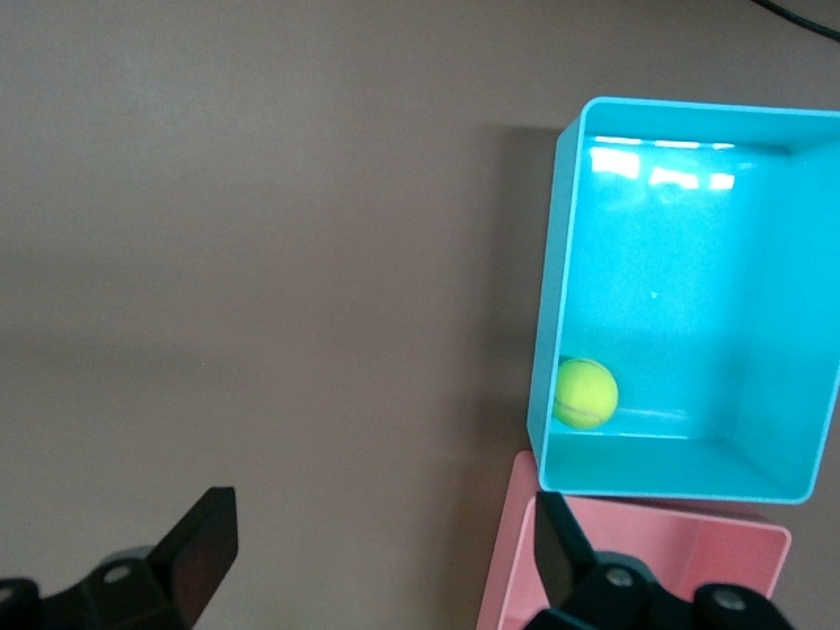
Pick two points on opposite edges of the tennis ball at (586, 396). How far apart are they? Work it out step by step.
Physical size ≈ 6.2 cm
Edges: (586, 360), (586, 429)
Size in the image = 429 − 360 = 69 px
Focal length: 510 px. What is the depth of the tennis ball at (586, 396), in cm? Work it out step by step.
Distance = focal length × physical size ÷ size in the image = 510 × 6.2 ÷ 69 = 45.8 cm
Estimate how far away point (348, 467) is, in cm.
51.4
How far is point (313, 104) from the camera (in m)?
0.421
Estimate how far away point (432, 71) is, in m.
0.418
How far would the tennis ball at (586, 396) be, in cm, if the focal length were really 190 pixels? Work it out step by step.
Distance = focal length × physical size ÷ size in the image = 190 × 6.2 ÷ 69 = 17.1 cm
